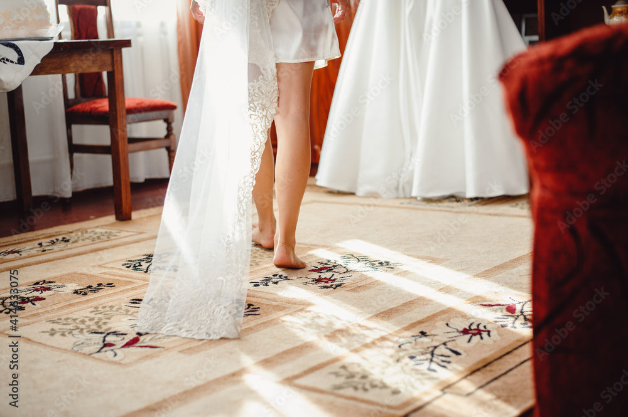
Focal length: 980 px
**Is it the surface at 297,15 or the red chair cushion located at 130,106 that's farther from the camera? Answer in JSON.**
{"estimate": "red chair cushion located at 130,106"}

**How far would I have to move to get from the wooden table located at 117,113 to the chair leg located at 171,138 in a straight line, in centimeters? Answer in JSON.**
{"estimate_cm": 50.0}

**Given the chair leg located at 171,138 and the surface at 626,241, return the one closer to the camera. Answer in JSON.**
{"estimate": "surface at 626,241"}

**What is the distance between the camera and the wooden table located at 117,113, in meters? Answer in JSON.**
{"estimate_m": 3.866}

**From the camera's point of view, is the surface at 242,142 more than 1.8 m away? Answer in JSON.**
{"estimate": true}

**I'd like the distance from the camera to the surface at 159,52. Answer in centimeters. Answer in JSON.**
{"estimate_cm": 495.5}

